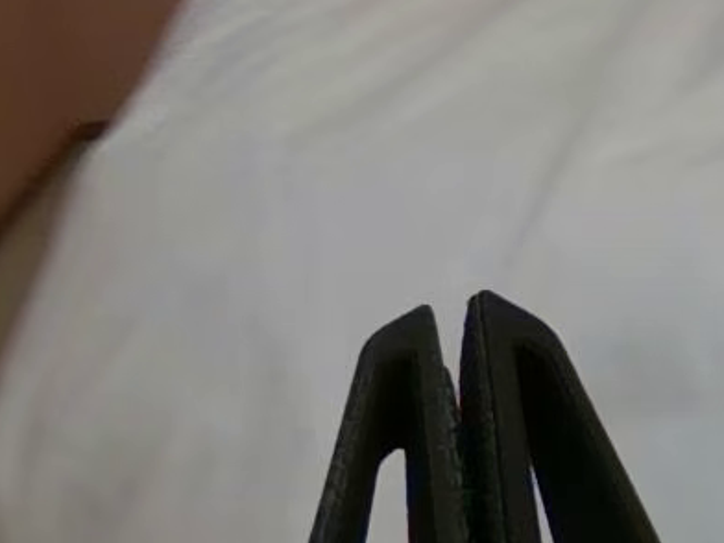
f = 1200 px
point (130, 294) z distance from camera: 52.8 cm
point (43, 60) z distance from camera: 248.7 cm
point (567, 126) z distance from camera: 55.3 cm
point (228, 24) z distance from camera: 75.6 cm
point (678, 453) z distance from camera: 42.2 cm
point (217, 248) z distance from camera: 51.8 cm
